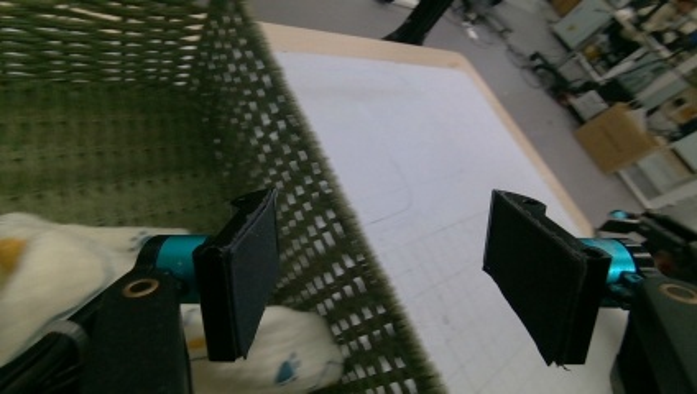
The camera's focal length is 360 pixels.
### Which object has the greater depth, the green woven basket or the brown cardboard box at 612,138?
the brown cardboard box

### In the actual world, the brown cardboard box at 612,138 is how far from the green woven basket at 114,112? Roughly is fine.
3245 mm

